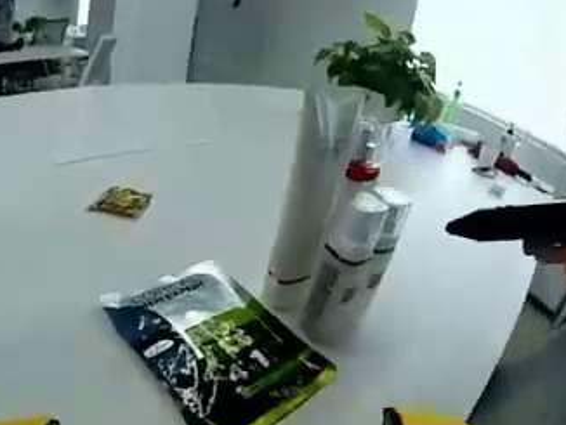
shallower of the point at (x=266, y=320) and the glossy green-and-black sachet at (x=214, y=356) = the glossy green-and-black sachet at (x=214, y=356)
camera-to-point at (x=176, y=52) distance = 2.9 m
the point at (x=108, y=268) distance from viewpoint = 0.3 m
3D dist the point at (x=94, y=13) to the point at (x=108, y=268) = 3.2 m
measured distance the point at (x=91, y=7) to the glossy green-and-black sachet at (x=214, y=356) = 3.4 m
